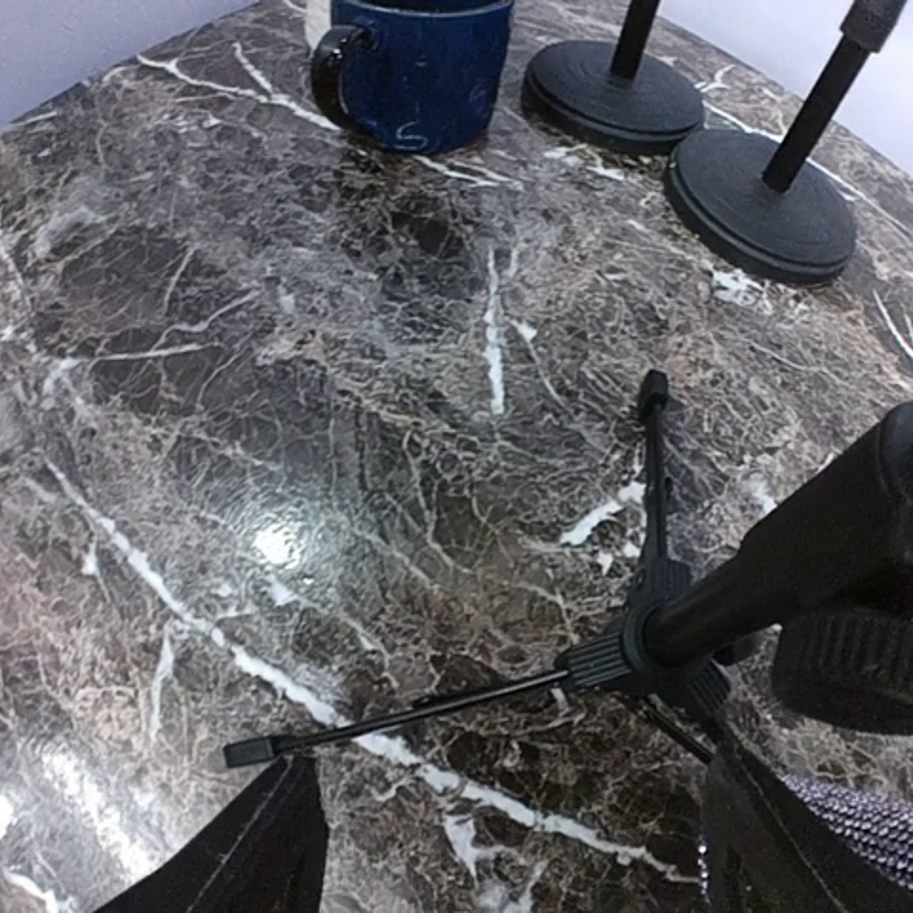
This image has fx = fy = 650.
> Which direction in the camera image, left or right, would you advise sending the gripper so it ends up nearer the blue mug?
left
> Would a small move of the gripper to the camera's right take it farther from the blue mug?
yes
